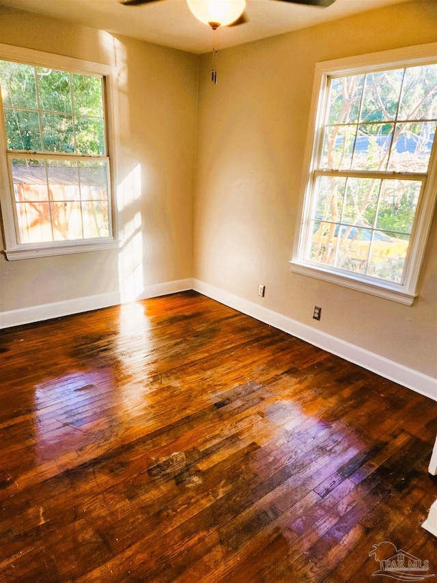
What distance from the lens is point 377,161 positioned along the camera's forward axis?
107 inches

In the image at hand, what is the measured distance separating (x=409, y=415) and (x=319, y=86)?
2.54 metres

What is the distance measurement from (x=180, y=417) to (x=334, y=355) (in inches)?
60.4

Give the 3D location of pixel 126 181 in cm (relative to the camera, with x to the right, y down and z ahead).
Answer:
(-95, -114, 379)

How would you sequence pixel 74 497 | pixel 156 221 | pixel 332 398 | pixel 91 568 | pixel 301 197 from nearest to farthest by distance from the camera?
pixel 91 568, pixel 74 497, pixel 332 398, pixel 301 197, pixel 156 221

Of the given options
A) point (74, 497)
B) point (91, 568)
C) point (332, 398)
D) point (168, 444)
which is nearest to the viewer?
point (91, 568)

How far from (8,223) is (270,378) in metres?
2.59

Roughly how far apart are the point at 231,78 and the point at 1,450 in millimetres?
3669

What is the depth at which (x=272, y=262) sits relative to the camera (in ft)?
11.9

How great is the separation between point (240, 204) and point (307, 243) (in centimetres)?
94

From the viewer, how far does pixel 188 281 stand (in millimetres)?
4695

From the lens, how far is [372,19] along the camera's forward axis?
256 centimetres

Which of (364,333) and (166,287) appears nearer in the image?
(364,333)

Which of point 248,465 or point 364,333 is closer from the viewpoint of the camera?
point 248,465

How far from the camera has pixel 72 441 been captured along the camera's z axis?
209 centimetres

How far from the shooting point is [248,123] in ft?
11.7

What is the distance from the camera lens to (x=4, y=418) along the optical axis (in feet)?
7.36

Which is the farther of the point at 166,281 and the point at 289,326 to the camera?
the point at 166,281

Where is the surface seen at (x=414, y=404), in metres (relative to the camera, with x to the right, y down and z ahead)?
(1.36, 0.79, 2.54)

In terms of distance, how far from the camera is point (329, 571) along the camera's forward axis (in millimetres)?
1471

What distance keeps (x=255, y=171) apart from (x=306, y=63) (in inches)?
39.1

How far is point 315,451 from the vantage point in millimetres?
2100

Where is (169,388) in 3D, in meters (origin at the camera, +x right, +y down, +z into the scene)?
(-0.35, 0.69, 2.61)
